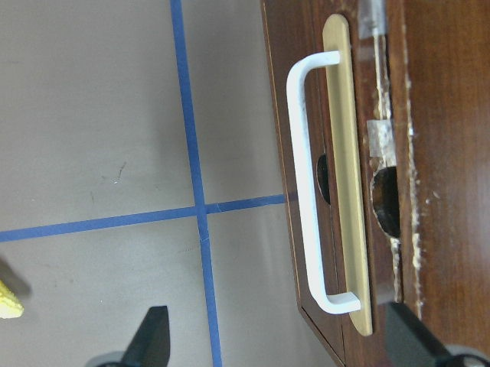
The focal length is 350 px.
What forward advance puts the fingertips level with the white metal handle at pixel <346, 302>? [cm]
6.8 centimeters

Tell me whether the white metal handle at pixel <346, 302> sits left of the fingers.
no

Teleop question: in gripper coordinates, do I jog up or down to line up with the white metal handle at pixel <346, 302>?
down

